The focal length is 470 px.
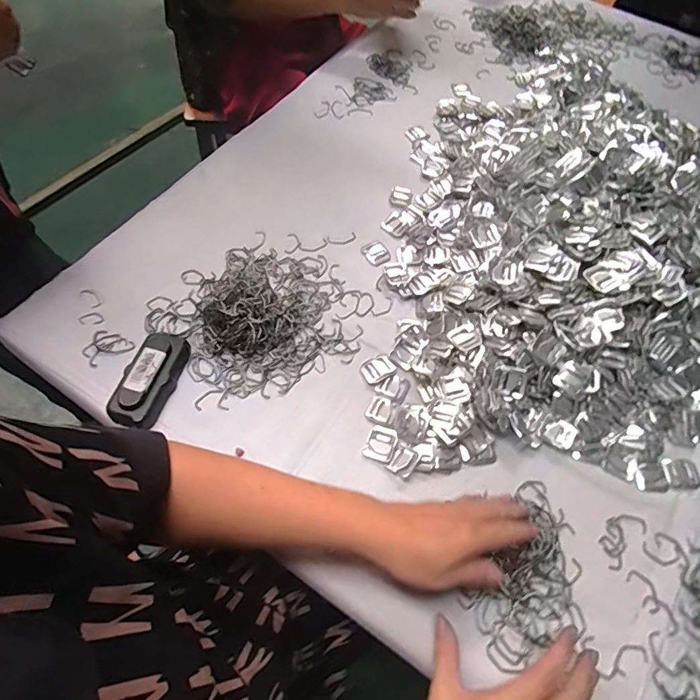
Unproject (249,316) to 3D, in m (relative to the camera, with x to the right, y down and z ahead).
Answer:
(-0.114, -0.038, 0.530)

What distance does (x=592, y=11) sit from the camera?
1015 millimetres

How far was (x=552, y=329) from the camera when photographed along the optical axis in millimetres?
514

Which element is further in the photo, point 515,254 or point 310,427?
point 515,254

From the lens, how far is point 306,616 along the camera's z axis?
50.3cm

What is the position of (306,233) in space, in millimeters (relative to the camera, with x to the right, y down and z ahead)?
(-58, -157, 629)

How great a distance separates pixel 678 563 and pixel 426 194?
0.528m

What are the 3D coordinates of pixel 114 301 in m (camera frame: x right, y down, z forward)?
(-0.286, -0.059, 0.564)

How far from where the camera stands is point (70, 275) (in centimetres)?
57.8

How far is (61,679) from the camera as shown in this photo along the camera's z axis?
0.189 m

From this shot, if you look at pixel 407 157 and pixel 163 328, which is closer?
pixel 163 328

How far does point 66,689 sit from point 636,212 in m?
0.680

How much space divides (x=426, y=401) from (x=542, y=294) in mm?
186

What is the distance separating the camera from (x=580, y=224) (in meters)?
0.557

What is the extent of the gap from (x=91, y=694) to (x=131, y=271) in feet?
1.585

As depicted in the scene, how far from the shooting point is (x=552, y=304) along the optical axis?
0.526m

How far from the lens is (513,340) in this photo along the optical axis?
0.518 meters

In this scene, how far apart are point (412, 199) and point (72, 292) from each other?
1.516 ft

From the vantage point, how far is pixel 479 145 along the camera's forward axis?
0.729m

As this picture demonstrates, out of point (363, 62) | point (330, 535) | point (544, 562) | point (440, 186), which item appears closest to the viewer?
point (330, 535)

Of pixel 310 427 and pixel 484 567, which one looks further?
pixel 310 427

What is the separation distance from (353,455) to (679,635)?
0.330 metres

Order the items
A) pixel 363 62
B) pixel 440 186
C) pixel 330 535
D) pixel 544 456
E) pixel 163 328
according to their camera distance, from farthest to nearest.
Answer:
pixel 363 62, pixel 440 186, pixel 163 328, pixel 544 456, pixel 330 535
